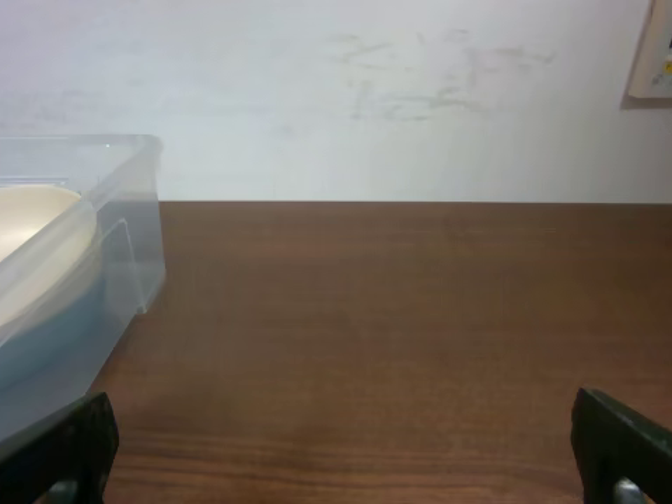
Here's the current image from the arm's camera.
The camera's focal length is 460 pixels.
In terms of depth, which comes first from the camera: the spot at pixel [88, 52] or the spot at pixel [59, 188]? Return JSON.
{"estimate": "spot at pixel [59, 188]"}
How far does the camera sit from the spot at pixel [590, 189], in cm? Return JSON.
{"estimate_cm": 60.5}
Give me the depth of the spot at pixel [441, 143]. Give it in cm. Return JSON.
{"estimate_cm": 58.4}
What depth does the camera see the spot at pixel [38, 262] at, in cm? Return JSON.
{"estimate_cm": 24.1}
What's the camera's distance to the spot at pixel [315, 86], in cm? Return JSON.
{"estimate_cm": 55.5}
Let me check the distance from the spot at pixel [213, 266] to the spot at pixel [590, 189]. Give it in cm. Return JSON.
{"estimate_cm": 49.5}
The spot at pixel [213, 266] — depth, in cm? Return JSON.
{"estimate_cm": 48.3}
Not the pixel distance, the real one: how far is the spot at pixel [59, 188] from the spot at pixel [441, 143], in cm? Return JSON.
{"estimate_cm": 43.1}
